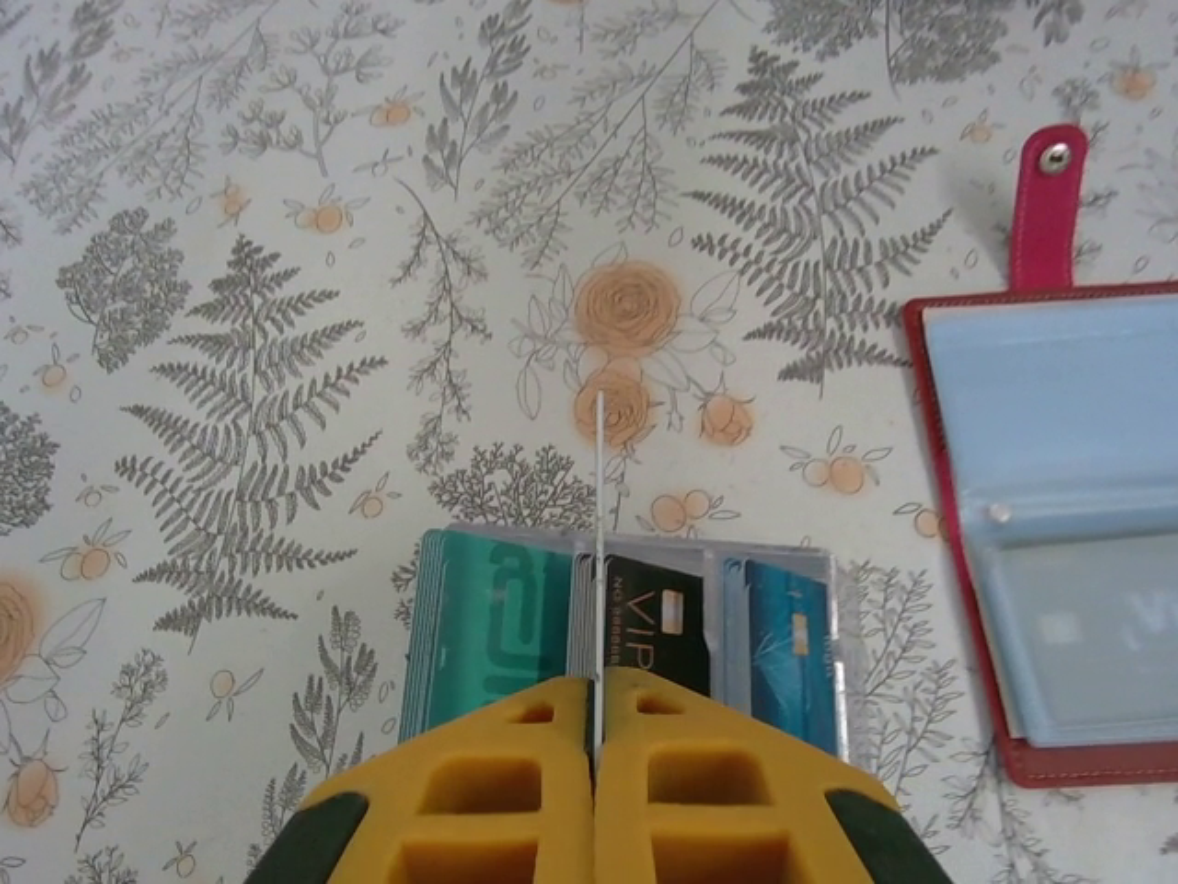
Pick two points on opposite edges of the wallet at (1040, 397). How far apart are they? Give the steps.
Actual span ≈ 21.0 cm
Edge pixels: (1040, 131), (1040, 787)
Span in pixels = 787 − 131 = 656 px
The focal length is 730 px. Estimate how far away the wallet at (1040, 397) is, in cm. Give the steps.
Distance from the camera = focal length × actual span / span in pixels = 730 × 21.0 / 656 = 23.4 cm
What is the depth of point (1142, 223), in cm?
26.8
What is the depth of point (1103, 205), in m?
0.27
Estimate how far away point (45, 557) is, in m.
0.26
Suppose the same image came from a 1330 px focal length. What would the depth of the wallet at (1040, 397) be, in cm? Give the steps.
Distance from the camera = focal length × actual span / span in pixels = 1330 × 21.0 / 656 = 42.6 cm
